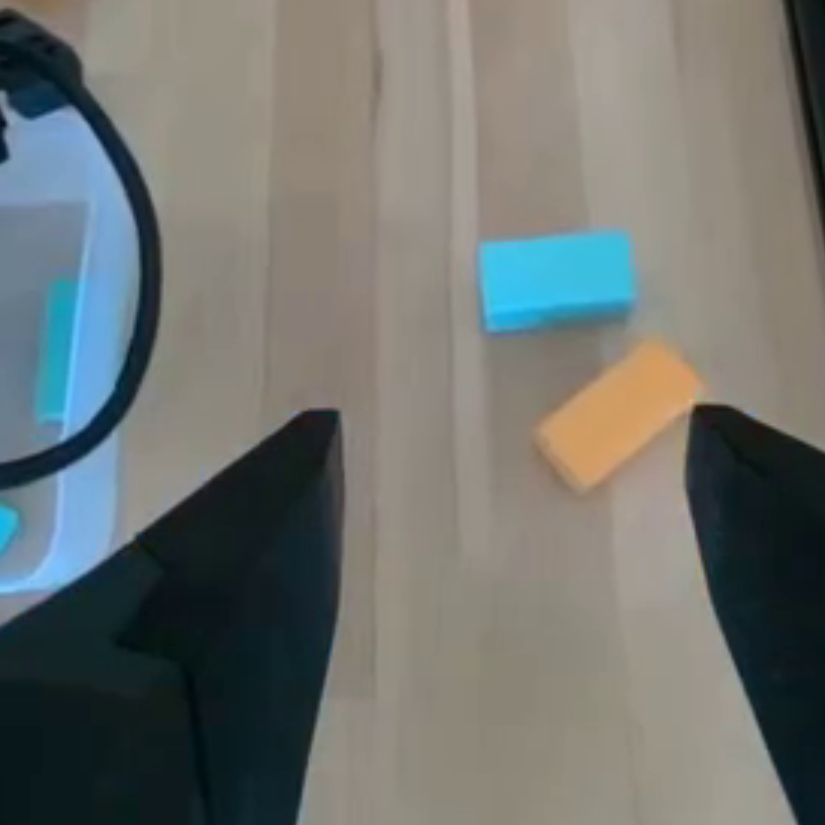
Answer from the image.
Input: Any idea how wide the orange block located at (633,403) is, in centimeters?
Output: 3.0 cm
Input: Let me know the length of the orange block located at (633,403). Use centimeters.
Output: 6.4 cm
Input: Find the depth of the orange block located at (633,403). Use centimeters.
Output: 37.7 cm
